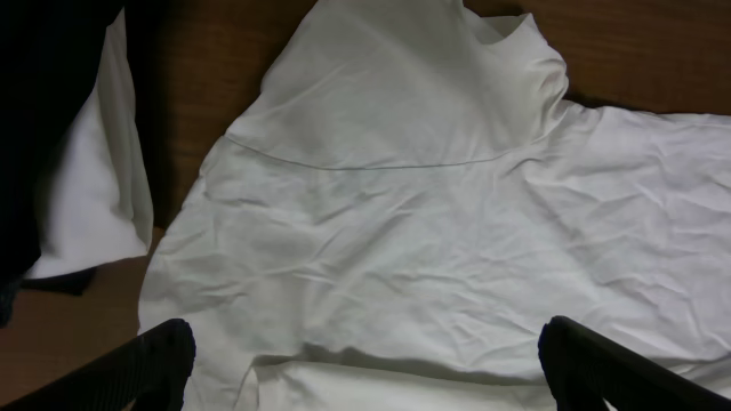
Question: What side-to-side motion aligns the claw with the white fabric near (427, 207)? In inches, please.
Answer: right 1.6 in

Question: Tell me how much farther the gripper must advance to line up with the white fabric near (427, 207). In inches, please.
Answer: 6.0 in

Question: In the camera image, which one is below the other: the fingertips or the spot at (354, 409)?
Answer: the spot at (354, 409)

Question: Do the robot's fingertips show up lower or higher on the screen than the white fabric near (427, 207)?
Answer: lower

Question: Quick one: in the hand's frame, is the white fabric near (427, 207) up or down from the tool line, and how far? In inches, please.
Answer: down 1.5 in

